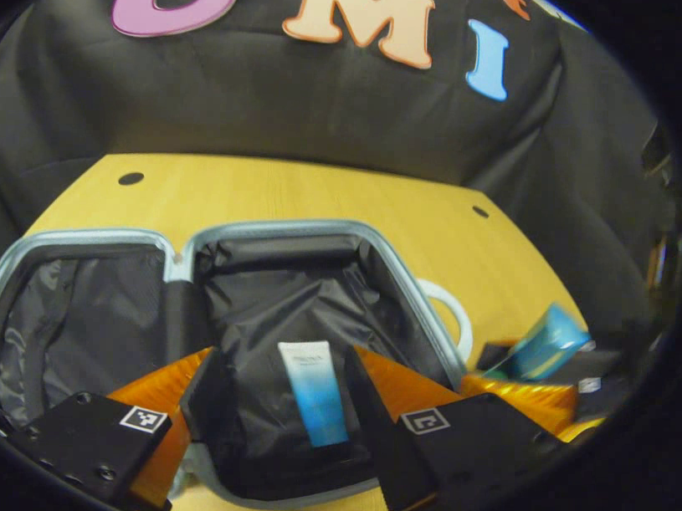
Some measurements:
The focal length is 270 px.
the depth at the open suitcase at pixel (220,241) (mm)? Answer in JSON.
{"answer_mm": 262}
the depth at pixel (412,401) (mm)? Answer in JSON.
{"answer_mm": 89}
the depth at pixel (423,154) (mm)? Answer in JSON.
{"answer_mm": 651}
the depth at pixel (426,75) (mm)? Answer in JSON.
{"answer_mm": 468}
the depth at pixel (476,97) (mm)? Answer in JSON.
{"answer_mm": 538}
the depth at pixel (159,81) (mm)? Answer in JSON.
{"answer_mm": 319}
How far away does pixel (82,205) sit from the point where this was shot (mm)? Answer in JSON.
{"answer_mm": 294}
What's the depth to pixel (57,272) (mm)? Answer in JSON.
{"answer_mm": 166}
